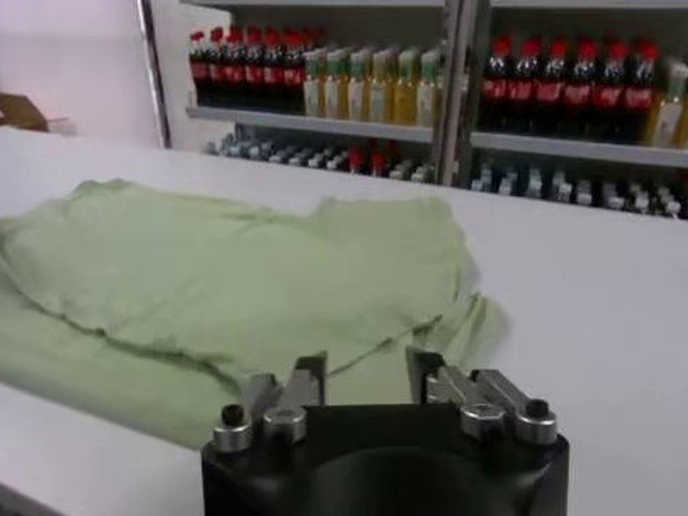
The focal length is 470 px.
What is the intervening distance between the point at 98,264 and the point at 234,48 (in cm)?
123.5

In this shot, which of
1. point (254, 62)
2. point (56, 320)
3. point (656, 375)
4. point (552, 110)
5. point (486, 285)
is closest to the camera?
point (656, 375)

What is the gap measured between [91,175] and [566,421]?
0.738 m

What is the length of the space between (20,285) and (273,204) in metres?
0.306

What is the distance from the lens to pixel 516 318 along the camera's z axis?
0.408 m

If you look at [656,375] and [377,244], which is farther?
[377,244]

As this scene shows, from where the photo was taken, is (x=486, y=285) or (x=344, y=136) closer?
(x=486, y=285)

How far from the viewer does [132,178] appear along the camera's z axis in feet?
2.406

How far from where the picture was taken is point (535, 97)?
125.0 cm

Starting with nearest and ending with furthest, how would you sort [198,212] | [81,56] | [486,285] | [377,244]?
[486,285] < [377,244] < [198,212] < [81,56]

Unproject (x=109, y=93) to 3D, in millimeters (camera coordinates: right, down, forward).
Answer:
(-1253, -881, 2522)

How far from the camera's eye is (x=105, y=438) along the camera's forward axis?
0.294m

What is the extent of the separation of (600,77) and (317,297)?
44.37 inches

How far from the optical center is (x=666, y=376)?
0.342 meters

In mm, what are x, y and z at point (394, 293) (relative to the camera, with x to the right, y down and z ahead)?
(48, 34, 436)

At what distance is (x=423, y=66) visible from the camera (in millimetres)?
1321

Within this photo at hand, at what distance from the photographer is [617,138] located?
3.998ft

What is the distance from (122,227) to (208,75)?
1.181m

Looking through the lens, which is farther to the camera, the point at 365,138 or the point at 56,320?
the point at 365,138

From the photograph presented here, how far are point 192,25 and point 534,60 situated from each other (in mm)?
1643

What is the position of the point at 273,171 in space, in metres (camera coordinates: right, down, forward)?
(-0.114, -0.140, 0.764)

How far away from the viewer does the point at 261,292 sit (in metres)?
0.442

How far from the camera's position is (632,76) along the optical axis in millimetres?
1146
